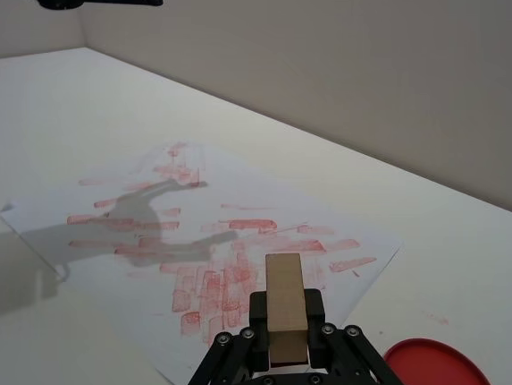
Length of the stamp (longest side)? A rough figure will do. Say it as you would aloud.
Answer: Five centimetres.
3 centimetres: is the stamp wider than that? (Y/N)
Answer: N.
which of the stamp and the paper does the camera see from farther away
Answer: The paper.
